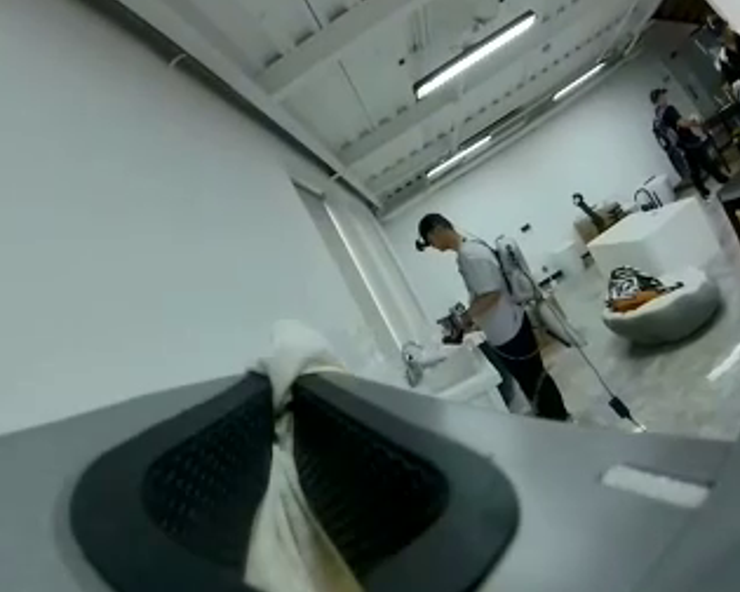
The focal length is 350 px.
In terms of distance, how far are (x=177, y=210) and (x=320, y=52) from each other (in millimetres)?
1439

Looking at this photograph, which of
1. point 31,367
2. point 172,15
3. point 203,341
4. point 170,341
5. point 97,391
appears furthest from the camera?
point 172,15

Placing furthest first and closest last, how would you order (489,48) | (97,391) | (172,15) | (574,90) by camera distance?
(574,90), (489,48), (172,15), (97,391)

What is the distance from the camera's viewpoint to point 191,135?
44.34 inches

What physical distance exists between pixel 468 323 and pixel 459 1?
2222mm

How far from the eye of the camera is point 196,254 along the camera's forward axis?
85.8 cm

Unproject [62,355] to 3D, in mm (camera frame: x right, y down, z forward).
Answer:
(-435, 118, 408)

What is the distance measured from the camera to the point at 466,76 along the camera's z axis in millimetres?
3146

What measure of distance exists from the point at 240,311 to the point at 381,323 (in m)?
2.325

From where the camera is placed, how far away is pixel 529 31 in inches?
118.62

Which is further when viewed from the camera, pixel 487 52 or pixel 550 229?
pixel 550 229

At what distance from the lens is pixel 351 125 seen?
3101 millimetres

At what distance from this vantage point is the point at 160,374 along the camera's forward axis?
23.23 inches

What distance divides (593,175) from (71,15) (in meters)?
5.988

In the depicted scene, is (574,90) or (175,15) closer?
(175,15)

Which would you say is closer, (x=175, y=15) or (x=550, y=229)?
(x=175, y=15)

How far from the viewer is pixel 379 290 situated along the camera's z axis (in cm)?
353.2

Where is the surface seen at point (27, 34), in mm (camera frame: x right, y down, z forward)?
(-831, -613, 443)

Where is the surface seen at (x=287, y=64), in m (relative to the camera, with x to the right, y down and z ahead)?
(-0.427, -1.327, 1.713)

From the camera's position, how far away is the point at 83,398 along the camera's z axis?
0.423m

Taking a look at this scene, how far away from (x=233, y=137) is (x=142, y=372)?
1.403 metres

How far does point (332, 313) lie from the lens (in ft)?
5.395

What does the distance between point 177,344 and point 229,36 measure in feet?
5.251
